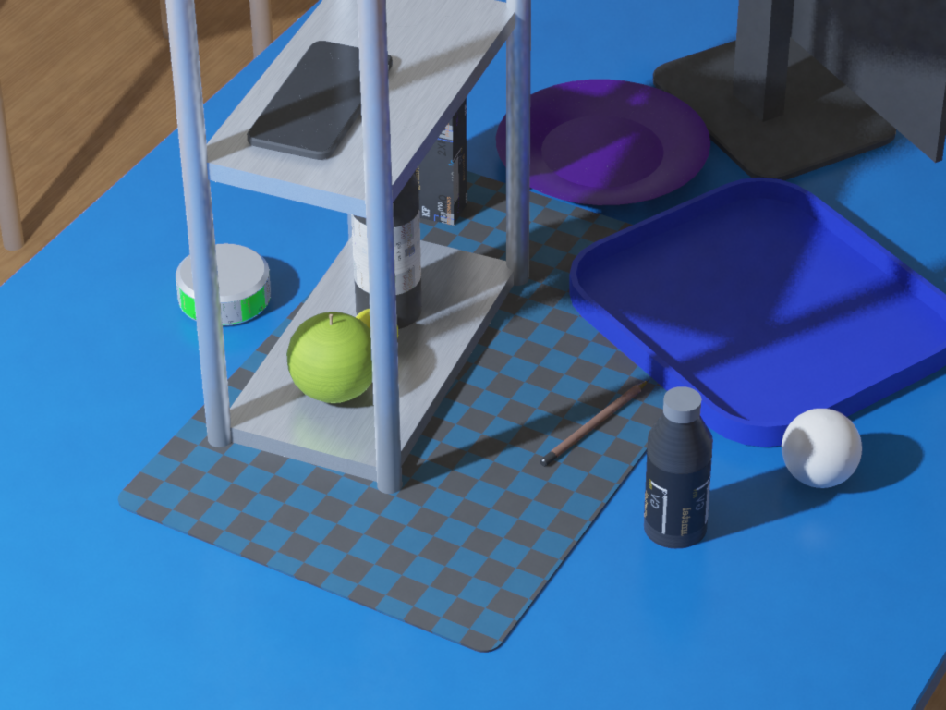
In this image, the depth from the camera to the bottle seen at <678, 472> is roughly 7.1 feet.
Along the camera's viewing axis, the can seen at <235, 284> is 8.0 feet out.
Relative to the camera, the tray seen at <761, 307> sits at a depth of 8.0 feet.
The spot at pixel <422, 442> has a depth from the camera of 7.6 feet.
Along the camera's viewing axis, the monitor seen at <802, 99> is 8.8 feet out.
